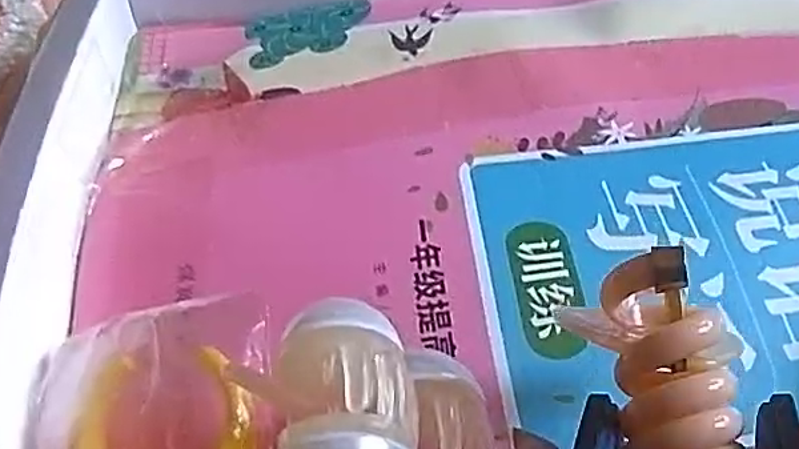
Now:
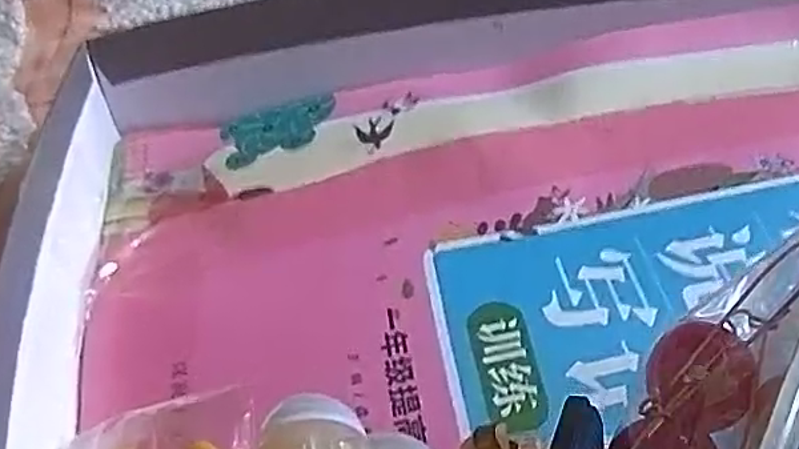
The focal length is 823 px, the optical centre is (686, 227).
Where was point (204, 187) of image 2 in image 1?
[225, 85]
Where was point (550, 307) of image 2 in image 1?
[596, 229]
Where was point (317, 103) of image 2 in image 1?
[351, 7]
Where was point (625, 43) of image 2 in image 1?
out of view
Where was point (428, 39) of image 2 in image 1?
out of view
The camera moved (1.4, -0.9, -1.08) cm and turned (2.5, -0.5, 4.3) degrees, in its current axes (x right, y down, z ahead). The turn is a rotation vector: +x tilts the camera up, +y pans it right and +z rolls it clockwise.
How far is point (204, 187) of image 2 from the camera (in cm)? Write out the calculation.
Match in image 1: (225, 85)
Lens distortion: too large to triangulate
Estimated depth ≈ 20.5 cm
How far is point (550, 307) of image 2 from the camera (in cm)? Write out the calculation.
Match in image 1: (596, 229)
Lens distortion: small
Without the rotation = (596, 229) rotated by (-2.5, 0.5, -4.3) degrees = (605, 271)
Parallax in x = 605 − 550 = 55 px
Pixels from centre = 605 − 686 = -81 px
Depth = (focal length × move right − pixels from centre × move ahead) / parallax = (823 × 1.4 − (-81) × (-1.08)) / 55 = (1152.2 − 87.48) / 55 = 1064.72 / 55 = 19.4 cm
